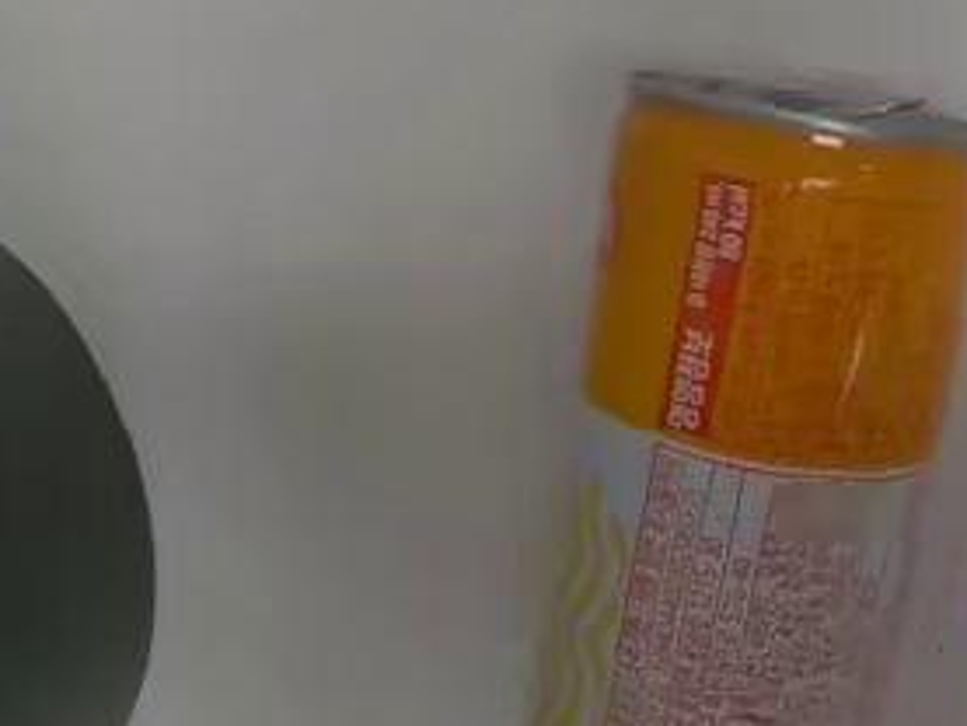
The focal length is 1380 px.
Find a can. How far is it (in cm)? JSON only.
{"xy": [776, 326], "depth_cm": 17.7}
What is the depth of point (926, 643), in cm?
22.0
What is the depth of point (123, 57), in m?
0.295
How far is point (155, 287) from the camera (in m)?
0.295
